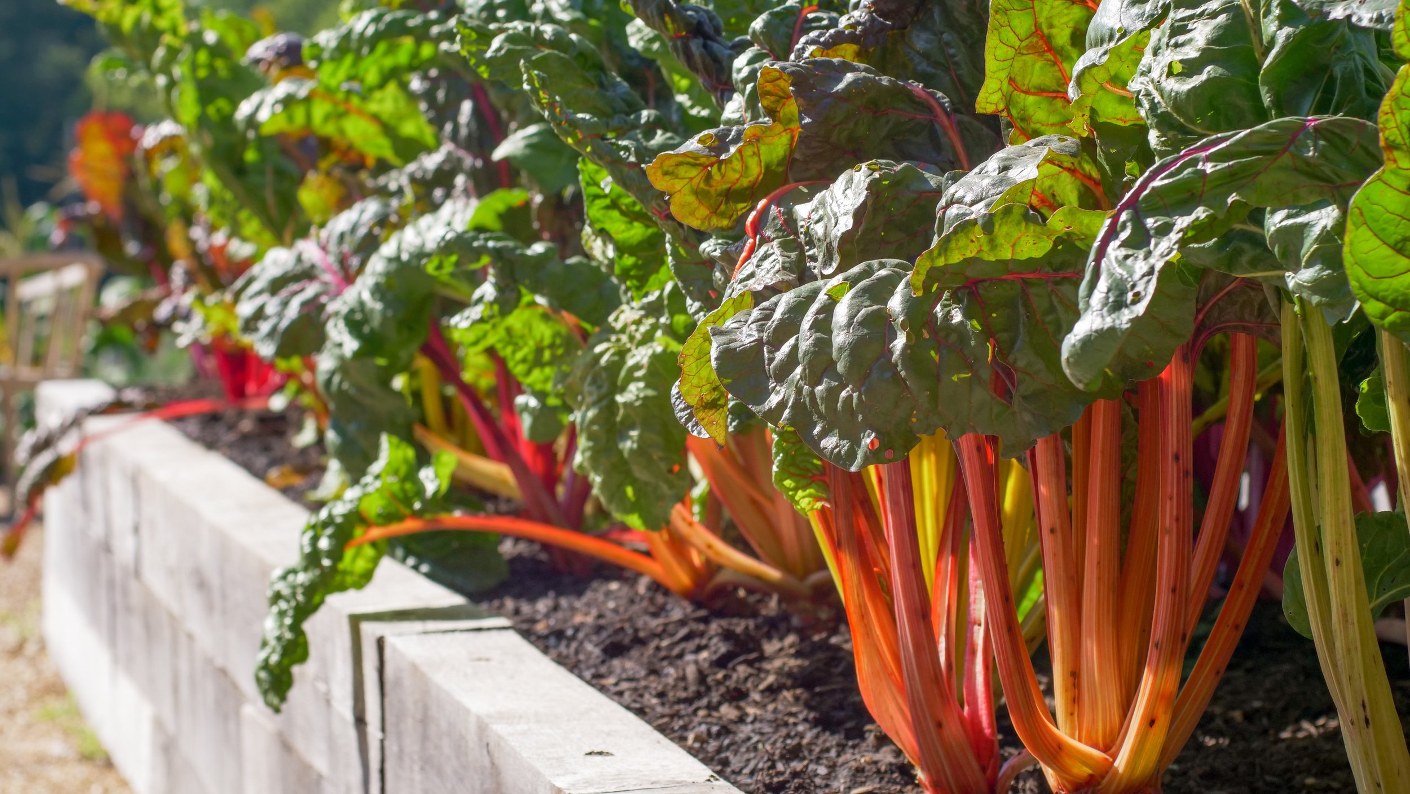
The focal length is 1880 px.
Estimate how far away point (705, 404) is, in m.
1.141
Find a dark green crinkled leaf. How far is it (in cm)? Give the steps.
Position in the image: (921, 343)
Endpoints: (732, 393), (1073, 298)
Size in pixels = sqrt((1073 - 732)^2 + (393 - 298)^2) = 354 px
Physical size: about 20.0 cm
Depth = focal length * physical size / size in pixels = 1880 * 20.0 / 354 = 106.2 cm
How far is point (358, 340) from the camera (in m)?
1.515
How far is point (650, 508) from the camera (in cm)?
134.9
